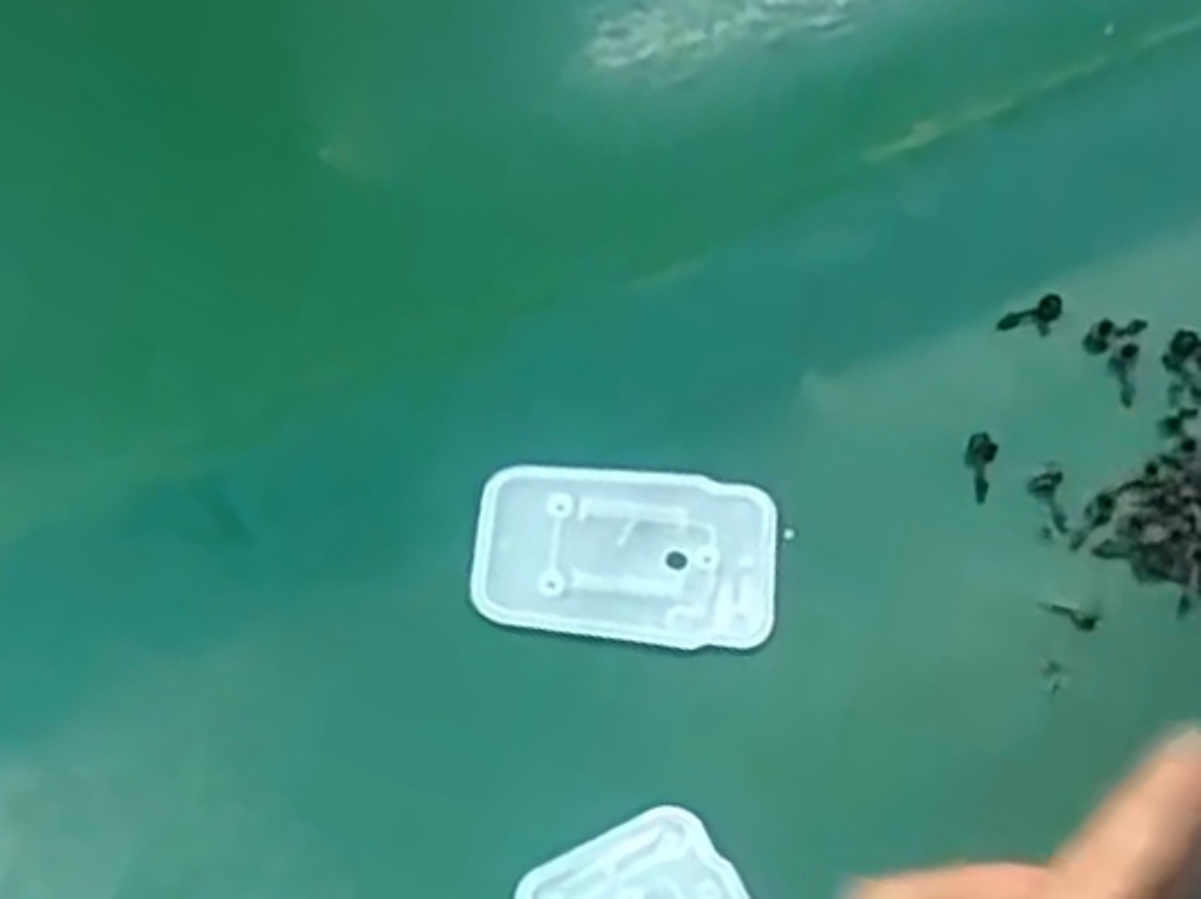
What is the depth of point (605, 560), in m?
0.350
